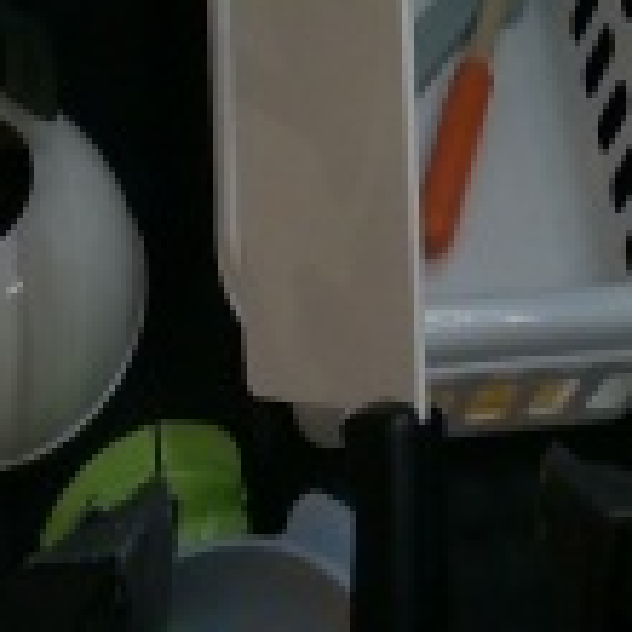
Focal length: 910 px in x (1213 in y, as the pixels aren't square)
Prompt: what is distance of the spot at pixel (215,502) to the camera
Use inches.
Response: 13.3 in

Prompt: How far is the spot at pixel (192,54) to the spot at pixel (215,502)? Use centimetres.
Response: 20.5 cm

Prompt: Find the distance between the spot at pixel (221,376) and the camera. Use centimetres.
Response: 39.6 cm

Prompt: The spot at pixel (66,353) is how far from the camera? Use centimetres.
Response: 35.9 cm

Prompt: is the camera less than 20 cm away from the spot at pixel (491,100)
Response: no

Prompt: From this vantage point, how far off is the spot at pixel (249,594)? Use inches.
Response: 12.7 in

